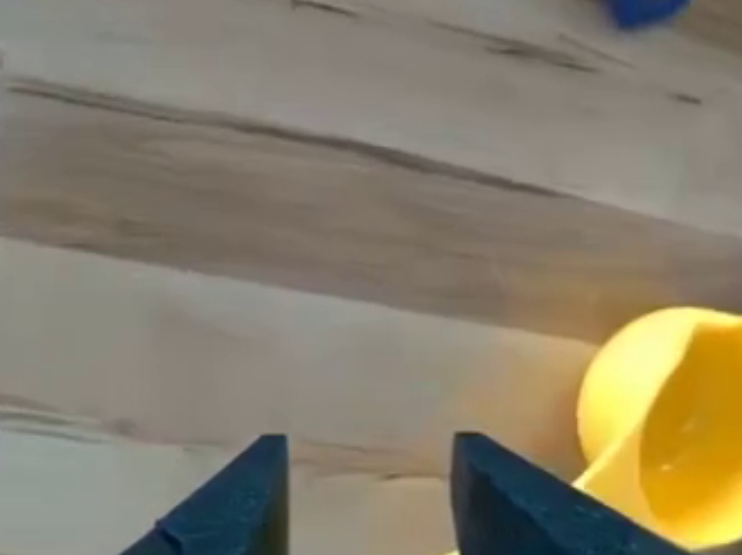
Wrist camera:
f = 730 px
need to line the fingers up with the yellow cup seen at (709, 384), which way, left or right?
right

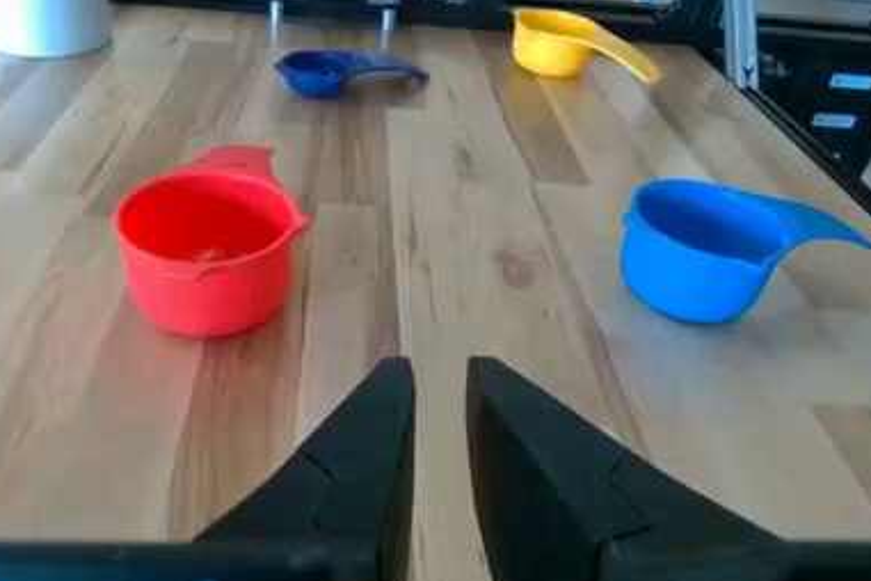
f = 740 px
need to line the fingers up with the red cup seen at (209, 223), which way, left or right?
left

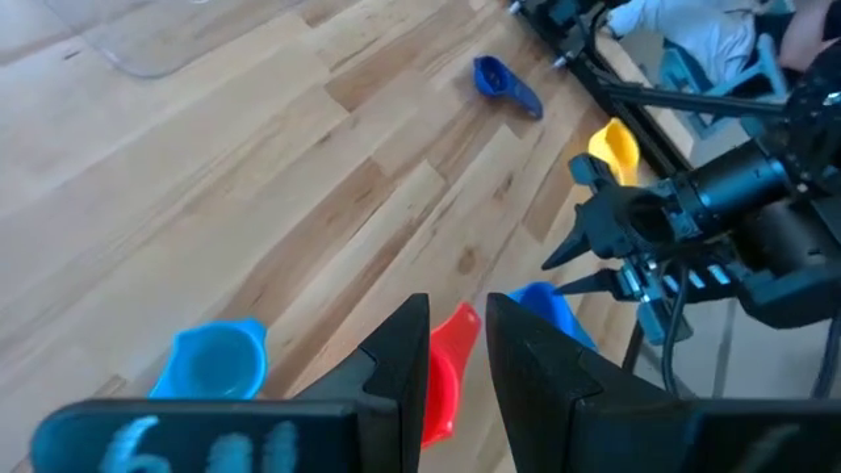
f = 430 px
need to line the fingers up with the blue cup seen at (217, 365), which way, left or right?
left

